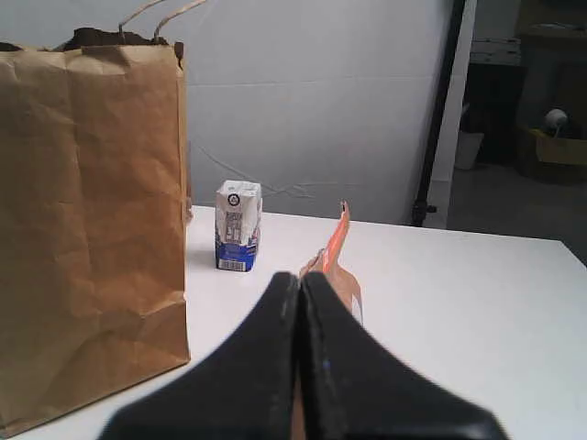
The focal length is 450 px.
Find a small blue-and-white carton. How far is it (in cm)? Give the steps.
Location: (237, 226)
Endpoints: (234, 271), (240, 180)
Apparent span = √((240 - 234)² + (271 - 180)²) = 91 px
Actual span ≈ 10.8 cm
Distance = focal length × actual span / apparent span = 450 × 10.8 / 91 = 53.4 cm
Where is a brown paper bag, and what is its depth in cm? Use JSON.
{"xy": [87, 230], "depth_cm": 29.3}
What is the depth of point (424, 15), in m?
0.849
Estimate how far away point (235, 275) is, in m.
0.529
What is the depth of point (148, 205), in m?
0.318
